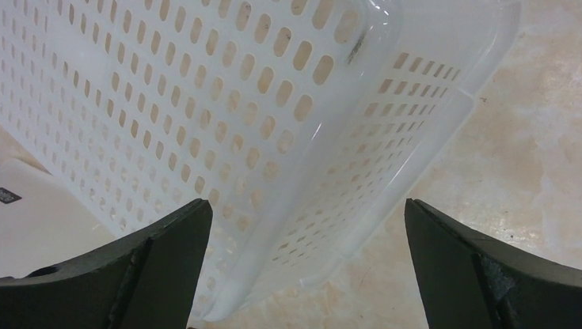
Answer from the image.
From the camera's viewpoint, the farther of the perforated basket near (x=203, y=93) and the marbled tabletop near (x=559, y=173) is the marbled tabletop.
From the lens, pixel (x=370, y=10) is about 10.2 centimeters away.
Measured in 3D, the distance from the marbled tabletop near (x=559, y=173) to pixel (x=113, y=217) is 25.2 centimeters.
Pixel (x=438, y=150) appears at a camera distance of 20.1 centimeters.
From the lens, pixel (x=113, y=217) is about 20.7 centimeters away.
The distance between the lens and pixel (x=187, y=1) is 13.4 centimeters.
